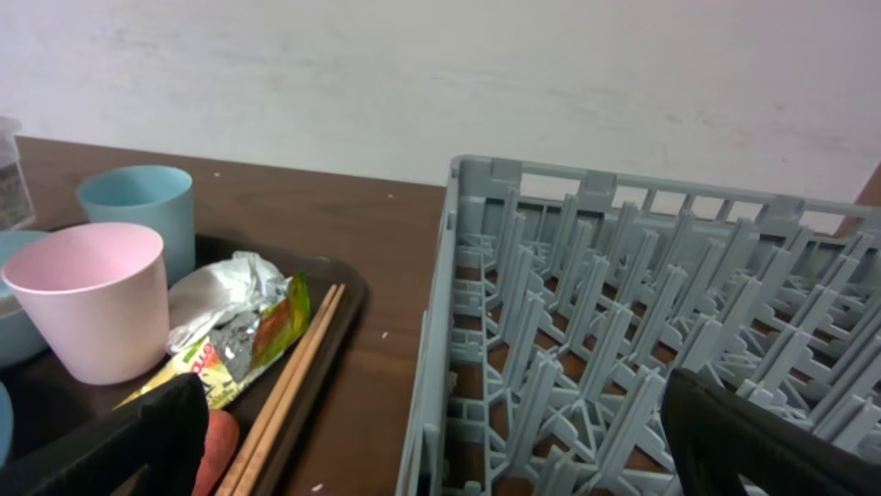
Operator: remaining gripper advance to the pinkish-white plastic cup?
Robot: 14.1 centimetres
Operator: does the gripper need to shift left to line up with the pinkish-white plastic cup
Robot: yes
